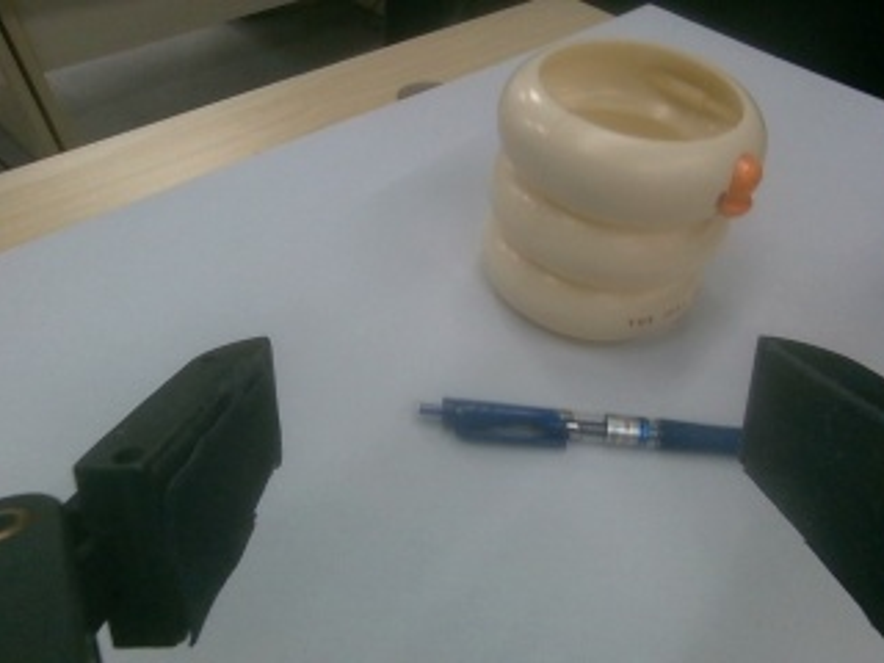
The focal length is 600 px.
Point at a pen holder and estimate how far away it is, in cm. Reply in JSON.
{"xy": [614, 255], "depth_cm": 22.6}
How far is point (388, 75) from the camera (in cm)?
45.8
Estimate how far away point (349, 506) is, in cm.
20.9
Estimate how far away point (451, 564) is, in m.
0.199
